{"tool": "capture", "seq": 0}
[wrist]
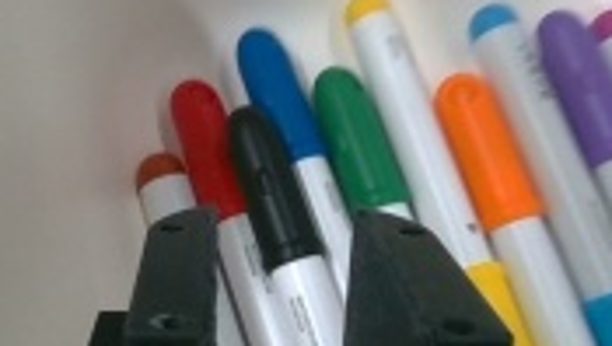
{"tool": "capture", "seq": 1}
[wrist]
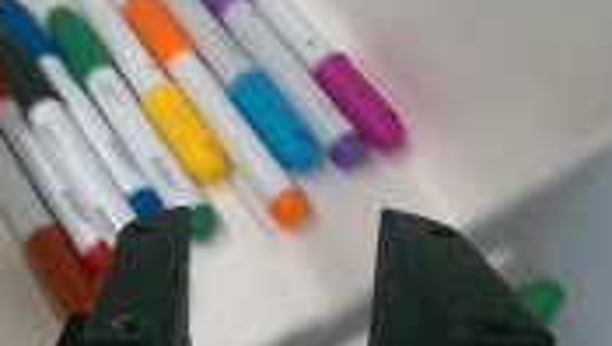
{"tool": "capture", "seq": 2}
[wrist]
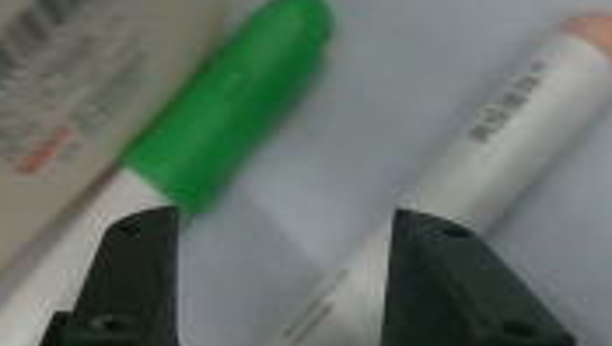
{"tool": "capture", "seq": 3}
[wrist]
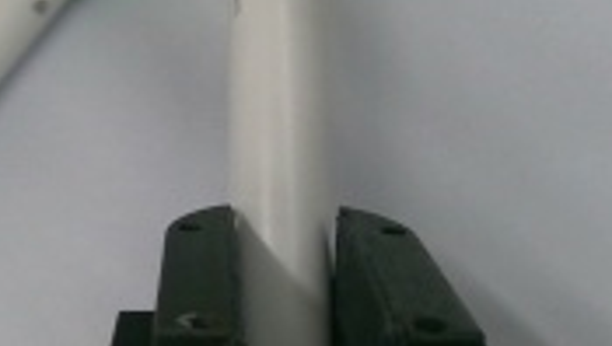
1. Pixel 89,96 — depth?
Measured from the camera, pixel 89,96 is 0.149 m away.
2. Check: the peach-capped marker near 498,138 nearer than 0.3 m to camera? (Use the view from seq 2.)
Yes
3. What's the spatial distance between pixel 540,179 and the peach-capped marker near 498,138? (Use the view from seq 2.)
Straight-line distance, pixel 540,179 to the peach-capped marker near 498,138: 0.016 m.
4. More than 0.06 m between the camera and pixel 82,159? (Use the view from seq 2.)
Yes
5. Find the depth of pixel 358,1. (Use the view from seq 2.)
The distance between the lens and pixel 358,1 is 0.156 m.
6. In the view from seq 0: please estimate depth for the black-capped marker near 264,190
The image puts the black-capped marker near 264,190 at a depth of 0.207 m.
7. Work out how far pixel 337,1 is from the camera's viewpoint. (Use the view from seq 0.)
Pixel 337,1 lies at roughly 0.238 m from the camera.
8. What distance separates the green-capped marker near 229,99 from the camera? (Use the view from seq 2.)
The distance between the camera and the green-capped marker near 229,99 comes out to 0.135 m.
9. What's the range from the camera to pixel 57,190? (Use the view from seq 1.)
Judging by eye, pixel 57,190 is 0.289 m from the camera.
